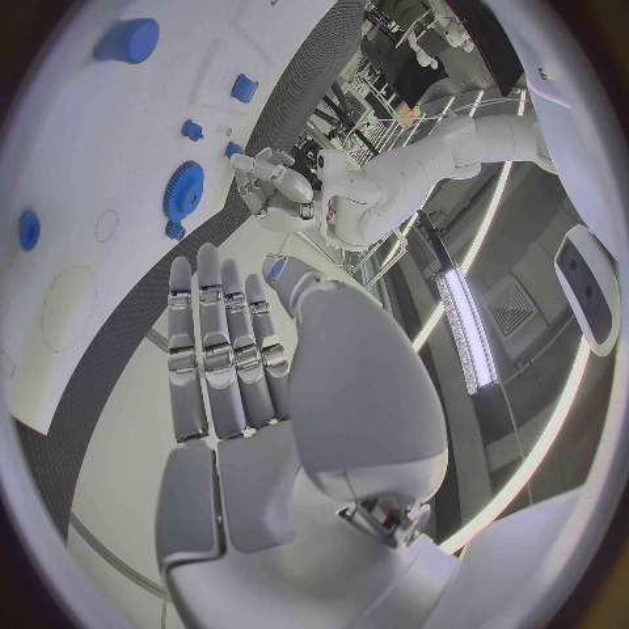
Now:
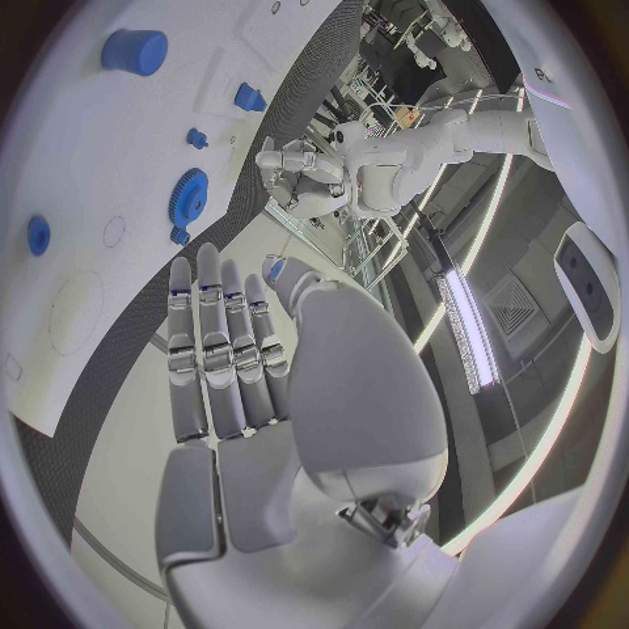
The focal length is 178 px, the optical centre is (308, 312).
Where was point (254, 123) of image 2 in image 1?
[252, 116]
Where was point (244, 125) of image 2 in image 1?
[241, 117]
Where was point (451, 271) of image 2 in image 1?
[450, 271]
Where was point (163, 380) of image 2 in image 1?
[161, 378]
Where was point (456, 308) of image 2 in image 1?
[455, 307]
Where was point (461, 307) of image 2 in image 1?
[460, 307]
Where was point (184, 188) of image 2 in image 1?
[179, 181]
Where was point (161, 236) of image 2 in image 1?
[156, 230]
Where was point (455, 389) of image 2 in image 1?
[453, 389]
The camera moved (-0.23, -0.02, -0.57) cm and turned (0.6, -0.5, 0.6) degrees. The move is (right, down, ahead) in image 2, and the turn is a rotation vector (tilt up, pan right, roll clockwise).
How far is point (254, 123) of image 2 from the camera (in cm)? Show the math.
In image 1: (252, 116)
Lens distortion: too large to triangulate
Depth by eye ≈ 20.7 cm
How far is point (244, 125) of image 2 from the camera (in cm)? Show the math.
In image 1: (241, 117)
Lens distortion: too large to triangulate
Depth by eye ≈ 18.6 cm
